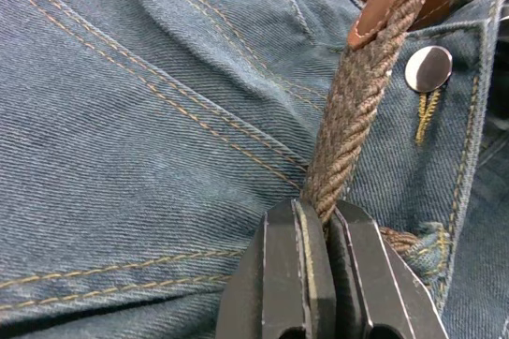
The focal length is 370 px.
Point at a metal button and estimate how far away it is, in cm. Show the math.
Pixel: (429, 66)
Endpoints: (410, 87), (447, 49)
Span in the image = sqrt((447 - 410)^2 + (87 - 49)^2) = 53 px
Real span: about 1.6 cm
Depth = focal length * real span / span in the image = 370 * 1.6 / 53 = 11.2 cm
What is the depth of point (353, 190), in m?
0.109
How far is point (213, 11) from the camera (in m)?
0.153
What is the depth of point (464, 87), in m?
0.110
